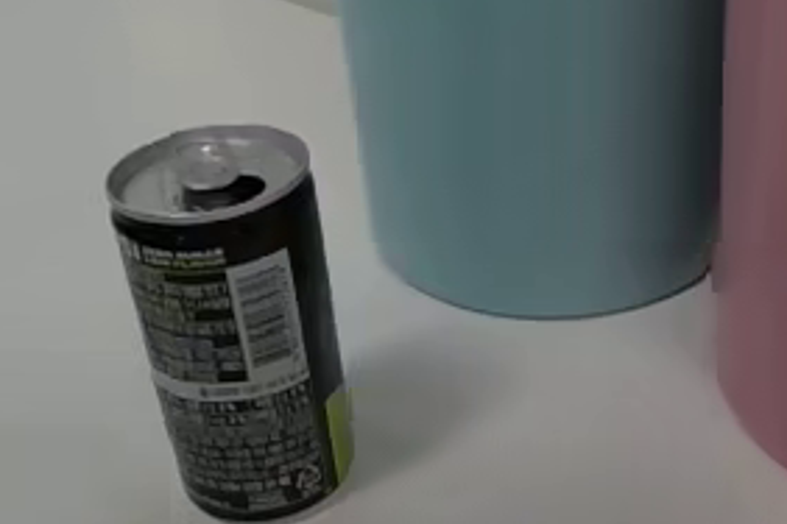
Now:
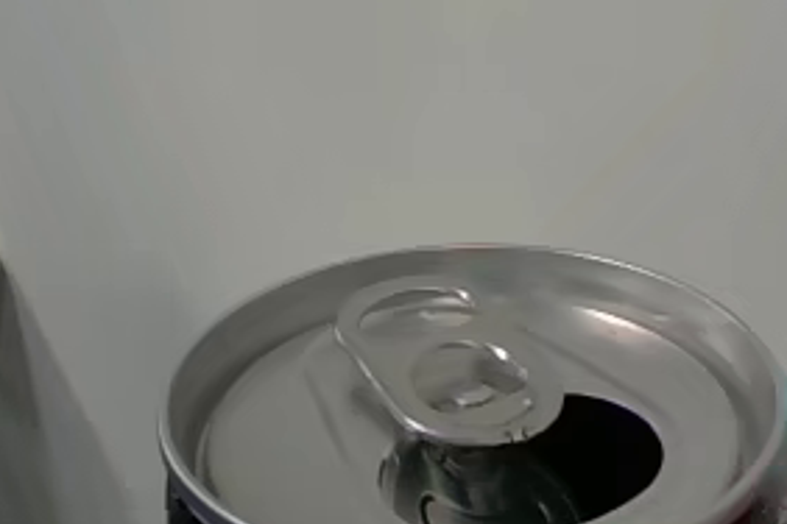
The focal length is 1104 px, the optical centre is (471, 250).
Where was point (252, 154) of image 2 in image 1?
out of view
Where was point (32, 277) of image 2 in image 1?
out of view
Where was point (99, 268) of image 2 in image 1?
out of view
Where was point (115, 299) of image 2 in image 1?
out of view
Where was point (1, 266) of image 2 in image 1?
out of view
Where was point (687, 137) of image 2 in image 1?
out of view
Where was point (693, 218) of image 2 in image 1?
out of view
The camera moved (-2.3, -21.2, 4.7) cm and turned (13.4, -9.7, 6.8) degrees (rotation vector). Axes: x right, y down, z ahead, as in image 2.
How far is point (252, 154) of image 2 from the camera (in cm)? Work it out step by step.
Same point in image 1: out of view, so can't triangulate
Depth ~ 75.8 cm
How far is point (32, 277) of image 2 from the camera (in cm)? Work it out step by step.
Same point in image 1: out of view, so can't triangulate
Depth ~ 141.7 cm
